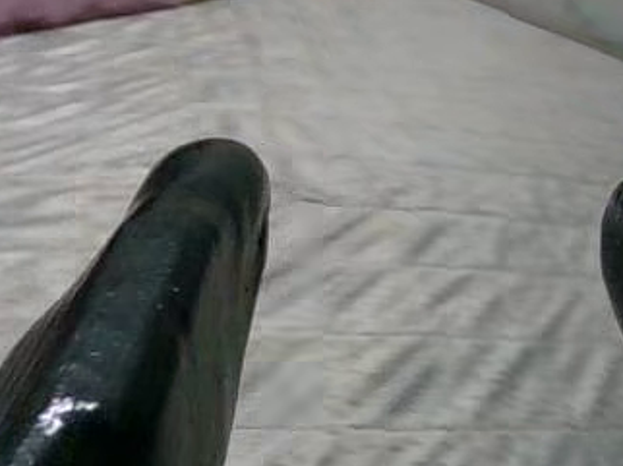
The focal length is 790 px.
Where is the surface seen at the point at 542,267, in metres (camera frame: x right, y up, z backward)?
(0.234, -0.035, -0.790)

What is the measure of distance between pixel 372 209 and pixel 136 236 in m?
0.754

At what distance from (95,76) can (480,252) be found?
20.16 inches

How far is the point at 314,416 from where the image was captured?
1.946 feet

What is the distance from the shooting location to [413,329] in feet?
2.250

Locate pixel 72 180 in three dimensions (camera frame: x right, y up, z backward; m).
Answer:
(-0.230, 0.053, -0.784)

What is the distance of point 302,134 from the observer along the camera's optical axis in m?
0.932

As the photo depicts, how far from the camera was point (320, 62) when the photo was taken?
111.8 centimetres

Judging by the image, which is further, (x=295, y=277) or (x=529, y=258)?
(x=529, y=258)

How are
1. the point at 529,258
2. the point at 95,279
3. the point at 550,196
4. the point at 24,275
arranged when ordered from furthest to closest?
1. the point at 550,196
2. the point at 529,258
3. the point at 24,275
4. the point at 95,279

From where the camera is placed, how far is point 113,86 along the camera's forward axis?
957mm

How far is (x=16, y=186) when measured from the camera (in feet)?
2.511

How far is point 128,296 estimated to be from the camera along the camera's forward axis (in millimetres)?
67

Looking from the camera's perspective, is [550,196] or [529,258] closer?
[529,258]

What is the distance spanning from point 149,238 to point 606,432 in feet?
2.045

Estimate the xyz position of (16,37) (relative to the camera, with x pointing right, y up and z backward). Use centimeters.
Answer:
(-37.6, 25.1, -102.0)

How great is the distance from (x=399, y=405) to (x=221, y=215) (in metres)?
0.555

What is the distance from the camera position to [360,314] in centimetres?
69.1

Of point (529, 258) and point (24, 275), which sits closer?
point (24, 275)

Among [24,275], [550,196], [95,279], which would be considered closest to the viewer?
[95,279]

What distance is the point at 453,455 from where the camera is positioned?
0.583 meters

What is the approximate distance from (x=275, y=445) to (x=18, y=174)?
38.9cm

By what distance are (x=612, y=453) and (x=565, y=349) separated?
11.1 cm
